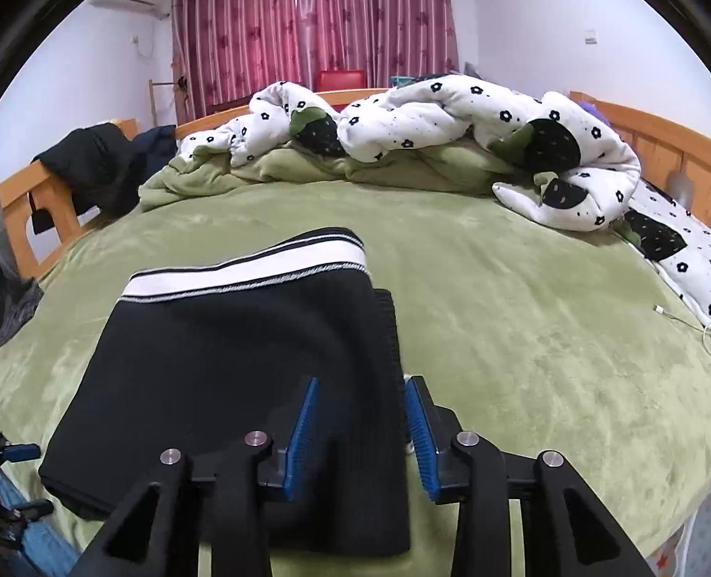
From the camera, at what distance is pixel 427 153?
0.598m

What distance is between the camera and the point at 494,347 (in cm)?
25.0

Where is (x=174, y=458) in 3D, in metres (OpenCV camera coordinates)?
(-0.052, 0.047, 0.060)

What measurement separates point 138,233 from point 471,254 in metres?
0.803

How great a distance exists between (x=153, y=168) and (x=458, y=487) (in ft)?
4.323

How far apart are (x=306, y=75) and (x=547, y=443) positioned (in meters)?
2.547

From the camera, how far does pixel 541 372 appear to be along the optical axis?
21.7 centimetres

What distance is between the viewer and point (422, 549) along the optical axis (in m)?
0.119

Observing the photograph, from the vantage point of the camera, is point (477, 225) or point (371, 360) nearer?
point (371, 360)

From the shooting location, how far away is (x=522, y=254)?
1.273ft

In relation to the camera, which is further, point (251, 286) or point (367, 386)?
point (251, 286)

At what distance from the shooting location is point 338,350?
193mm

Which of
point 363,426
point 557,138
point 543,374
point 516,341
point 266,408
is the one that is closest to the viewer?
point 363,426

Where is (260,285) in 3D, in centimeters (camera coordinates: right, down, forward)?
(-8.1, -0.3, 23.9)

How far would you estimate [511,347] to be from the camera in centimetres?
24.7

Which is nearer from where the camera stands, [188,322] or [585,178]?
[188,322]

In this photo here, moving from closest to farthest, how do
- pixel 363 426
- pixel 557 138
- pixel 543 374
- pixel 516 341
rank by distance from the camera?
pixel 363 426, pixel 543 374, pixel 516 341, pixel 557 138

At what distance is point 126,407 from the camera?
17.4 cm

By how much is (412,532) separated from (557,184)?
0.591m

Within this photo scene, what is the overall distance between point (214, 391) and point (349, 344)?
0.110 m

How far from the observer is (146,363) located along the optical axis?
20.8 cm

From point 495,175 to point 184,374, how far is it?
2.208 ft

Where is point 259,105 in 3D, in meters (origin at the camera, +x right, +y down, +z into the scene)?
(-0.281, -0.539, 0.695)
